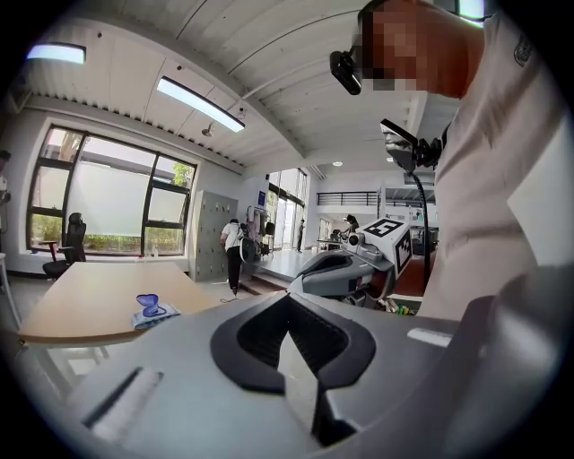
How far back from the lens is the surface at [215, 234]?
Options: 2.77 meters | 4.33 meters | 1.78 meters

2.77 meters

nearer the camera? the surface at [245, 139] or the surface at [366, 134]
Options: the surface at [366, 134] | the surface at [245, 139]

the surface at [366, 134]

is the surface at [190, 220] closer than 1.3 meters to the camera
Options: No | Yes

No

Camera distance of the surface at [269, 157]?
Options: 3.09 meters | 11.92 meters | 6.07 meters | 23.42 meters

3.09 meters

